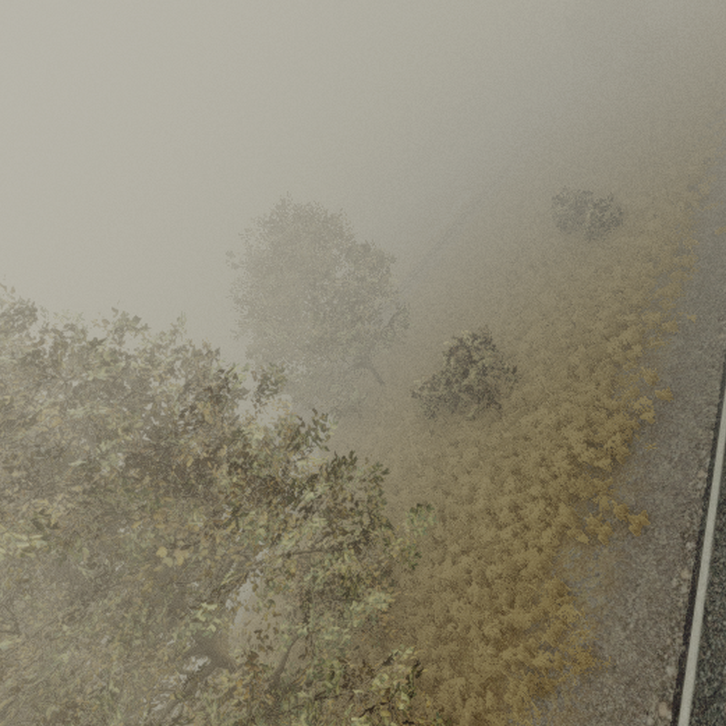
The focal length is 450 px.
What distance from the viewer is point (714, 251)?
63.6 ft

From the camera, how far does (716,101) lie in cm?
3116

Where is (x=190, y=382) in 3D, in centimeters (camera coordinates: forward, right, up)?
(1225, -479, -51)

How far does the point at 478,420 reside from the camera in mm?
21281

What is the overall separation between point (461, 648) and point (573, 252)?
921 inches

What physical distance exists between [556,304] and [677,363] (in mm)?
9098

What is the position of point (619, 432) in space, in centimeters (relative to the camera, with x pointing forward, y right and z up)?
(1515, 848, -226)

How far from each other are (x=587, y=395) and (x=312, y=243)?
51.2 feet

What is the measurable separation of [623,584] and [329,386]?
68.3ft

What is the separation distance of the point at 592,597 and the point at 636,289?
1471 centimetres

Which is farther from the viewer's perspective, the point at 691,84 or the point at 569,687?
the point at 691,84

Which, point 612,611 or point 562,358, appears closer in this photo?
point 612,611

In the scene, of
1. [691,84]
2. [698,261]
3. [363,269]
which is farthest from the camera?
[691,84]

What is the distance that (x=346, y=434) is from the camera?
29.8m

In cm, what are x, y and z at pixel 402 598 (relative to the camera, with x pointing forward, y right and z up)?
(1595, 133, -811)

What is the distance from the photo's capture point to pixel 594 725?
10087 mm

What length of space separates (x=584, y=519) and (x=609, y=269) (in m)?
14.8

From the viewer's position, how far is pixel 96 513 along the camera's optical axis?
8.84m

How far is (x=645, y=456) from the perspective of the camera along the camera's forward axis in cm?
1412

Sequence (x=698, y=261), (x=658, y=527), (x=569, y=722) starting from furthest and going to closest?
(x=698, y=261) → (x=658, y=527) → (x=569, y=722)

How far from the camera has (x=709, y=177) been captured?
23.8 metres

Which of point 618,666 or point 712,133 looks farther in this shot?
point 712,133

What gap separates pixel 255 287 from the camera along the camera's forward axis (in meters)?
26.9
